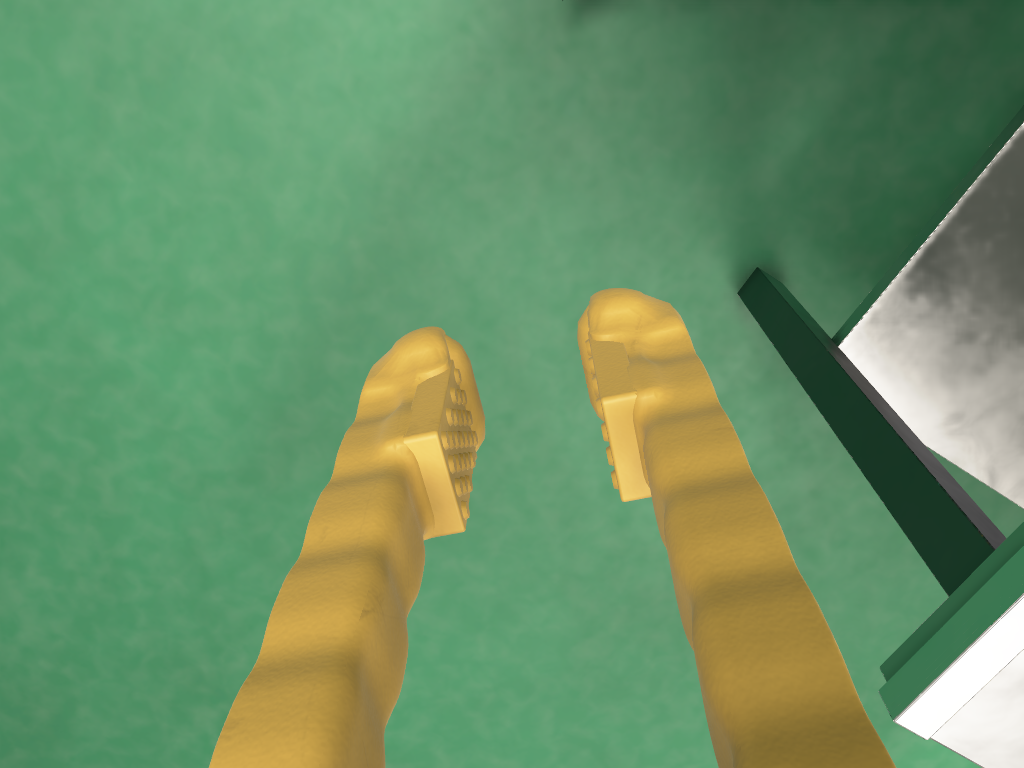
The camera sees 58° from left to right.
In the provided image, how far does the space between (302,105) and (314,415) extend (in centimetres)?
48.1

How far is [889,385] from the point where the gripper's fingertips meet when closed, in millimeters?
1094

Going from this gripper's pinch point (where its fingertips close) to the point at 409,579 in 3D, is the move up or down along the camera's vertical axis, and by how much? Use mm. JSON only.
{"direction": "down", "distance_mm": 27}

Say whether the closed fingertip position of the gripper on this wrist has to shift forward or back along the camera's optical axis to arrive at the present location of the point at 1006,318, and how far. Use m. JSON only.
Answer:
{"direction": "forward", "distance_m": 0.953}

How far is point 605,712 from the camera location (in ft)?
5.658

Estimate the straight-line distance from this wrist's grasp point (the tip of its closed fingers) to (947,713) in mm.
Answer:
546

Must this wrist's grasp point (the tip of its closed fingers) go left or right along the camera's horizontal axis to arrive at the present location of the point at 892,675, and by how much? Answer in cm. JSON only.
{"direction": "right", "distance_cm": 26.0}

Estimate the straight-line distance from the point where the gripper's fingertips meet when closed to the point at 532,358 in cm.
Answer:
128.1

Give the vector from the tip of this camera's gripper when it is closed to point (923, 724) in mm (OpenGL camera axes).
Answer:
(261, -220, -425)

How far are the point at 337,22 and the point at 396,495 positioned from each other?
126.7 cm

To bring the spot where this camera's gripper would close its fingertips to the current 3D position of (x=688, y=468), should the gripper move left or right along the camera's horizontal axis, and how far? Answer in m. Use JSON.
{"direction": "right", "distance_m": 0.019}

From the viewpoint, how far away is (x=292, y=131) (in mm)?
1325

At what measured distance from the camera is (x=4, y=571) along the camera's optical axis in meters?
1.623

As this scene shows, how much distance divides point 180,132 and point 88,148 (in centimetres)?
13.8

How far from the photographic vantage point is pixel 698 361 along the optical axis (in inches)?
5.64

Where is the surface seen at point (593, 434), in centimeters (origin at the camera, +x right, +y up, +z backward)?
(13.2, -8.2, -150.3)

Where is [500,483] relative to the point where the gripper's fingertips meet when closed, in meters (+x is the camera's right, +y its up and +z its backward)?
(-0.022, -0.166, -1.367)

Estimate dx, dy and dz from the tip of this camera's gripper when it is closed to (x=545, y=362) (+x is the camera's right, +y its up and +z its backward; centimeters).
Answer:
(4.9, 3.2, -128.2)

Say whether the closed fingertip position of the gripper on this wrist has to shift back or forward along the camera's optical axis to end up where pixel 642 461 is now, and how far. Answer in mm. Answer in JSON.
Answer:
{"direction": "back", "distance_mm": 34}

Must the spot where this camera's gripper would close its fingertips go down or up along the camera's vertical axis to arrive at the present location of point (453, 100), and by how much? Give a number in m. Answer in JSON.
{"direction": "up", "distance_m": 0.396}
